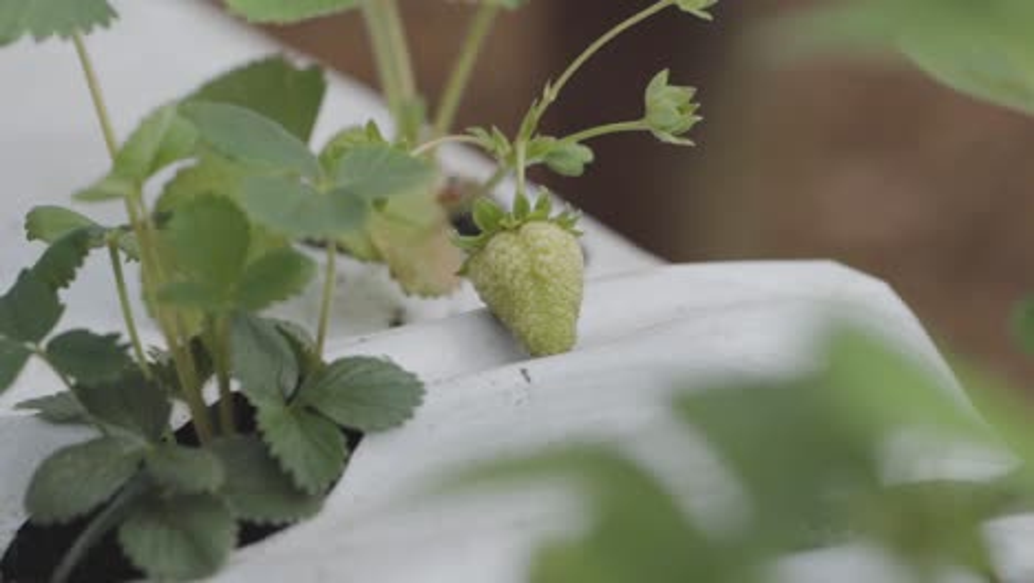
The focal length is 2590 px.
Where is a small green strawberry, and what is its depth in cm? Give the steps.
Location: (529, 272)
Endpoints: (484, 199), (560, 352)
Apparent span = √((560 - 484)² + (352 - 199)²) = 171 px
Actual span ≈ 3.5 cm
Distance from the camera = focal length × actual span / apparent span = 2590 × 3.5 / 171 = 53.0 cm
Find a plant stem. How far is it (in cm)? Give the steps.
Location: (149, 257)
Endpoints: (78, 36), (206, 438)
Apparent span = √((206 - 78)² + (438 - 36)²) = 422 px
Actual span ≈ 7.8 cm
Distance from the camera = focal length × actual span / apparent span = 2590 × 7.8 / 422 = 47.9 cm
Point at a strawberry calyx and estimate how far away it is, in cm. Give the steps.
Location: (513, 221)
Endpoints: (454, 237), (575, 210)
Apparent span = √((575 - 454)² + (237 - 210)²) = 124 px
Actual span ≈ 2.6 cm
Distance from the camera = focal length × actual span / apparent span = 2590 × 2.6 / 124 = 54.3 cm
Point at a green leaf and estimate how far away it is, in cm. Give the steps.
Location: (272, 93)
Endpoints: (202, 87), (321, 100)
Apparent span = √((321 - 202)² + (100 - 87)²) = 120 px
Actual span ≈ 3.0 cm
Distance from the camera = focal length × actual span / apparent span = 2590 × 3.0 / 120 = 64.8 cm
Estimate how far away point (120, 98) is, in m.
0.782
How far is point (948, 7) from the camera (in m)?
0.313
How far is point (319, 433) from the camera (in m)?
0.483
